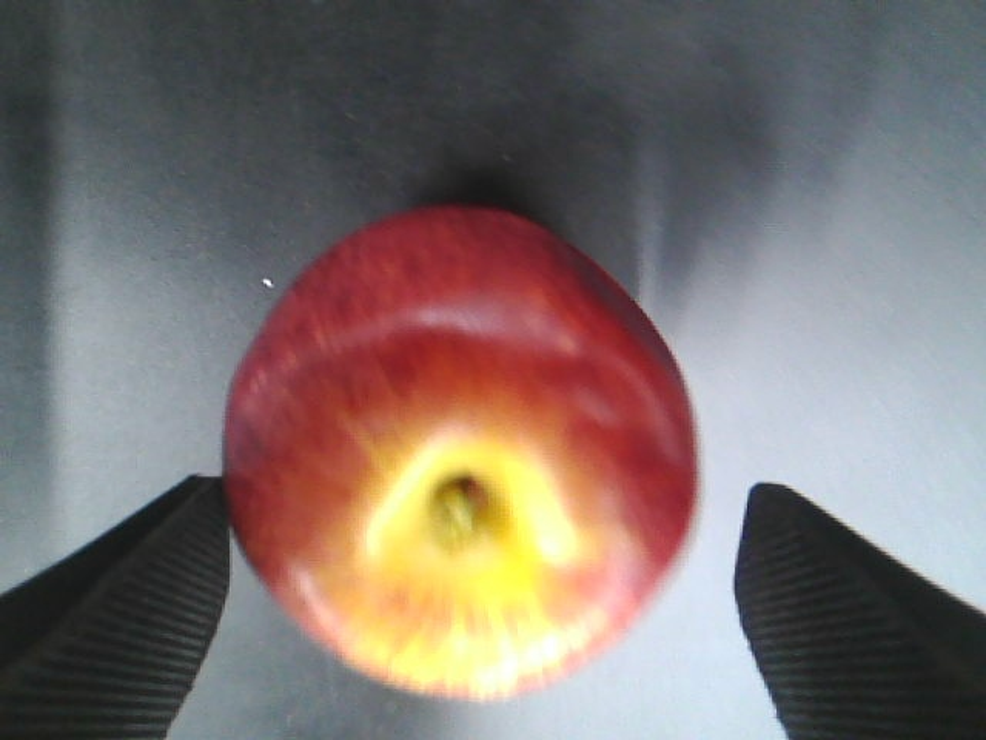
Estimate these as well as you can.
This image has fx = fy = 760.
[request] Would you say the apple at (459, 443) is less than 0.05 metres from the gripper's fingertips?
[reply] Yes.
